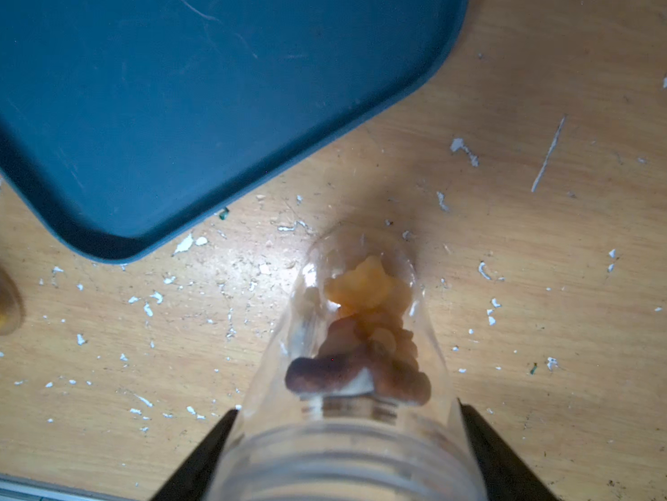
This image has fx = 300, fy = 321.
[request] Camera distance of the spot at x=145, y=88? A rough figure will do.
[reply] Approximately 14 centimeters.
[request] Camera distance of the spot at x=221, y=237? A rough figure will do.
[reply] Approximately 17 centimeters.
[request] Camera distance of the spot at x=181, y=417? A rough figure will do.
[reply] Approximately 22 centimeters.
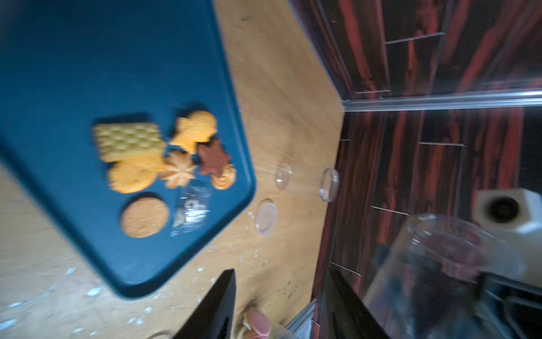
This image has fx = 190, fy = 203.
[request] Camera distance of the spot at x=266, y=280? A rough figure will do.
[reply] Approximately 45 centimeters.
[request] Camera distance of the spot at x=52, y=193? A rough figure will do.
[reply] Approximately 15 centimeters.
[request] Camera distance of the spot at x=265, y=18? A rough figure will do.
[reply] Approximately 33 centimeters.
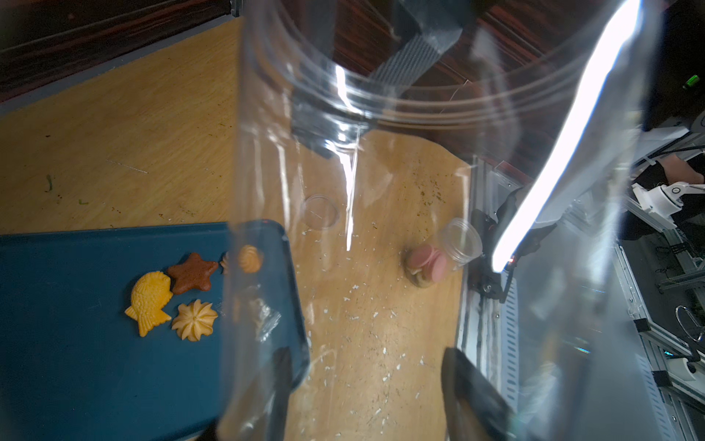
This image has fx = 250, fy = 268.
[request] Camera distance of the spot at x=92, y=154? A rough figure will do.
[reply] Approximately 34 centimeters.
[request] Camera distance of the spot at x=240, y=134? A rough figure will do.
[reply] Approximately 45 centimeters.
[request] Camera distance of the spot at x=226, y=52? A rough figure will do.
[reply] Approximately 55 centimeters.
